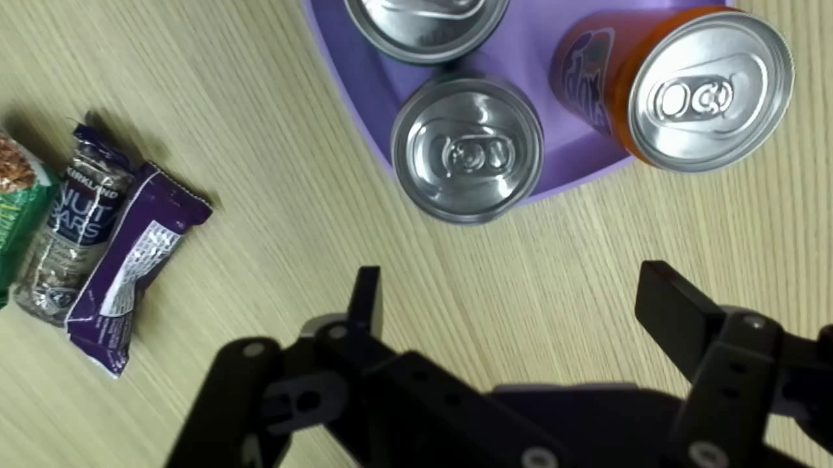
**To keep the silver can located at (466,140) from colliding with the green granola bar, which sideways direction in the image should it not be moved, left or right?**
left

**In a left-right flipped copy of this picture, which side would the silver can located at (466,140) be on relative to the green granola bar, right or left?**
left

**Dragging both straight at the camera, does the silver can located at (466,140) reach it before the green granola bar?**
yes

**Suppose two grippers wait at opposite side edges of the image. Which one, left or right, has the shorter reach to the orange can located at (675,77)?**
right

